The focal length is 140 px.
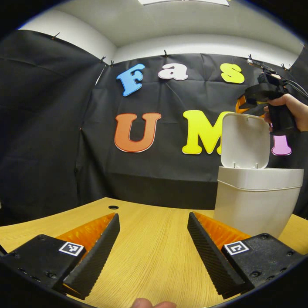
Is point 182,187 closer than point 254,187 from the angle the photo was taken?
No

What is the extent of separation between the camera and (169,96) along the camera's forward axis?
0.81 m

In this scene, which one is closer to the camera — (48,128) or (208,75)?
(48,128)

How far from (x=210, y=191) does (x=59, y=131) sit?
91.5 cm

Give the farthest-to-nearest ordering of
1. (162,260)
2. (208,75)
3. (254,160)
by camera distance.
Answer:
(208,75)
(254,160)
(162,260)

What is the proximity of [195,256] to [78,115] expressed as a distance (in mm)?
1005

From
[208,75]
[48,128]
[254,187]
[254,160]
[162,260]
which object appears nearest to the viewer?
[254,187]

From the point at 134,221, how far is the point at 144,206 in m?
0.19

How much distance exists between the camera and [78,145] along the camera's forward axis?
816 mm

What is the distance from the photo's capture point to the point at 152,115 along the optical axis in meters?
0.80

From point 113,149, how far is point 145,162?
225 mm

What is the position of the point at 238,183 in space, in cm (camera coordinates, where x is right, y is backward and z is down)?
(15.4, -21.5, 6.0)

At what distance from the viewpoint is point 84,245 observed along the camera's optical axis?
0.240 feet

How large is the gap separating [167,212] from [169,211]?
0.03 metres

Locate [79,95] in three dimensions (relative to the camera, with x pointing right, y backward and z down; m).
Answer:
(-0.502, -0.773, -0.454)

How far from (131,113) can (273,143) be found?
89.9 centimetres

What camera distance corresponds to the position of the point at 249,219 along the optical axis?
0.19 metres

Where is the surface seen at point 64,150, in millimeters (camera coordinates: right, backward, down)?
(-539, -718, -25)

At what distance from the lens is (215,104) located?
2.430 ft

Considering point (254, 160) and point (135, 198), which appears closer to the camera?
point (254, 160)

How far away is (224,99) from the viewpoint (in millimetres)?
732

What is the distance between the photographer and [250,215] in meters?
0.19

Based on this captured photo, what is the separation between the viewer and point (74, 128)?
0.77 m
